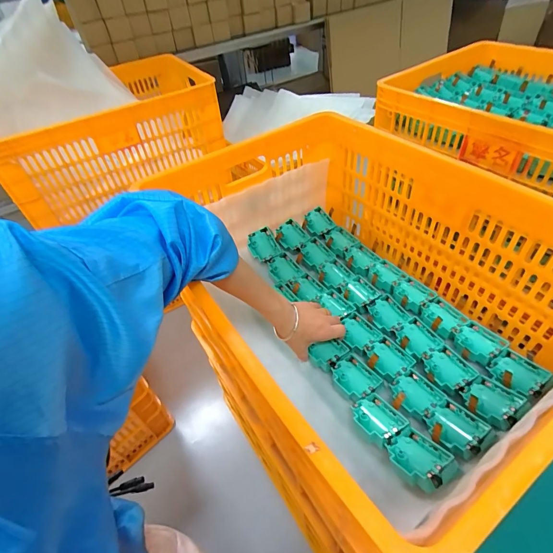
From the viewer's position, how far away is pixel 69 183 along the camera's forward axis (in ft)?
3.114

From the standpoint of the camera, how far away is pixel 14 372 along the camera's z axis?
7.63 inches

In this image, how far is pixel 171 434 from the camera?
44.00 inches

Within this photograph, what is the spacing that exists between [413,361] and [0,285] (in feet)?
1.960

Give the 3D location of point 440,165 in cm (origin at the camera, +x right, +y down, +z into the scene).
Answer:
(27.1, -18.3, 57.1)

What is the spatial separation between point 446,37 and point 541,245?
2.441 metres

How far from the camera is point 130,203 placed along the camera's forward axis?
0.365m

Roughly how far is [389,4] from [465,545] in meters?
2.219

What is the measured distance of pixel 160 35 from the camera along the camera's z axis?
1374 mm

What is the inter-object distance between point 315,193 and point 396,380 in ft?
1.550

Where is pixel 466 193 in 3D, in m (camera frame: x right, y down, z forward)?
(0.311, -0.136, 0.566)

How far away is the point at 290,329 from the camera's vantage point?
0.554 meters

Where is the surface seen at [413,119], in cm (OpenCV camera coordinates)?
(32.4, -37.0, 81.7)

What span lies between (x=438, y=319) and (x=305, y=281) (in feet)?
0.915

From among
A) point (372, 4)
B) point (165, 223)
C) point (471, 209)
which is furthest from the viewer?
point (372, 4)

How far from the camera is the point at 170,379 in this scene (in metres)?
1.122

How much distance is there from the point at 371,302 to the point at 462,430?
28.2 centimetres

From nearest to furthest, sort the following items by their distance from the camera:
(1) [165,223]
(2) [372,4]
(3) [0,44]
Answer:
(1) [165,223]
(3) [0,44]
(2) [372,4]

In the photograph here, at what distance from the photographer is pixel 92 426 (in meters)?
0.283

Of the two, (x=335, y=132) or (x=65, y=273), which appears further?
(x=335, y=132)

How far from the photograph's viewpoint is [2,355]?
188 mm

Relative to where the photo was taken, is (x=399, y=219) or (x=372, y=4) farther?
(x=372, y=4)

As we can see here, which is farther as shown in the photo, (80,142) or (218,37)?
(218,37)
